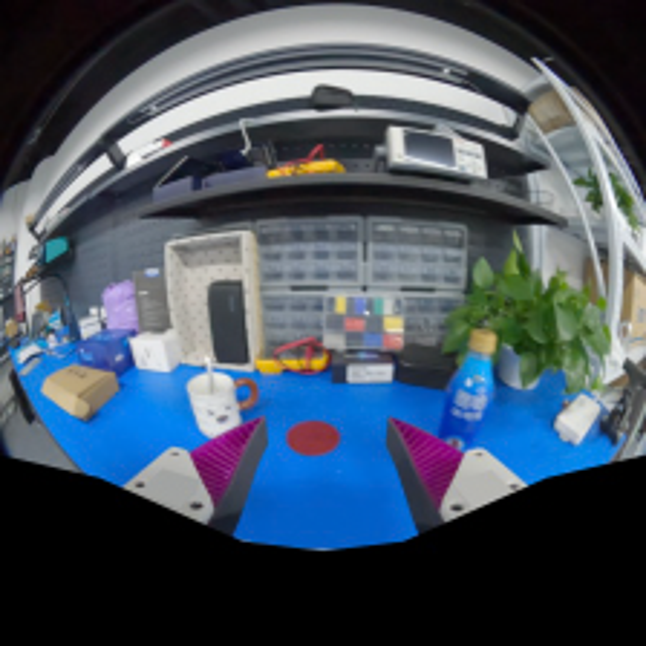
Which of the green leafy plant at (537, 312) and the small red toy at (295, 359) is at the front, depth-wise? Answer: The green leafy plant.
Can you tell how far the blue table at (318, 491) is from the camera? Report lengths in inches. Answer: 11.3 inches.
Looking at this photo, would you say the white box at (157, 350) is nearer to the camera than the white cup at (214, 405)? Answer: No.
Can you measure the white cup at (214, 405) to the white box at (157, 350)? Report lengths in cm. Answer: 37.5 centimeters.
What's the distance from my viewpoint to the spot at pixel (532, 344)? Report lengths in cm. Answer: 36.8 centimeters.
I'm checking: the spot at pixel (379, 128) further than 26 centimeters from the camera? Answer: Yes.
